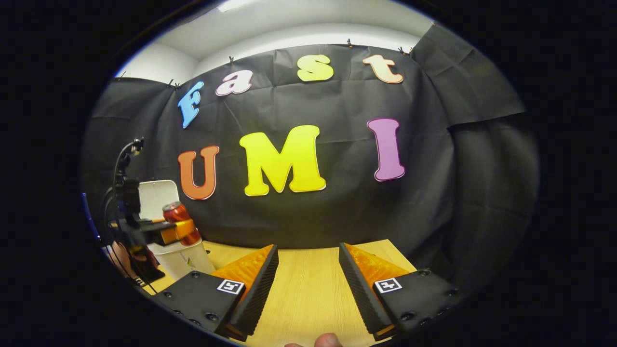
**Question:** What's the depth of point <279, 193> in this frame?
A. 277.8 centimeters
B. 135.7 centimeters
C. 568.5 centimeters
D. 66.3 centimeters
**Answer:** D.

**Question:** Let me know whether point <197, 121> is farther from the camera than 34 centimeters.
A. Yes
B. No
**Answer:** A.

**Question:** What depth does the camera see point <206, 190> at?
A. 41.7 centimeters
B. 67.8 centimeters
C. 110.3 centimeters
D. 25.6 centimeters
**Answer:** B.

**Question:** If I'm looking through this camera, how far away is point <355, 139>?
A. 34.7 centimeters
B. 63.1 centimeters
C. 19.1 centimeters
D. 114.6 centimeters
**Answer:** B.

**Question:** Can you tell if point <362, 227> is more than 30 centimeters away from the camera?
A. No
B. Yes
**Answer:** B.

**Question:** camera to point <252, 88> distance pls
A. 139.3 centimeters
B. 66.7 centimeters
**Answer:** B.

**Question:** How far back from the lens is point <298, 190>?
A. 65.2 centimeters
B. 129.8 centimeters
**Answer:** A.

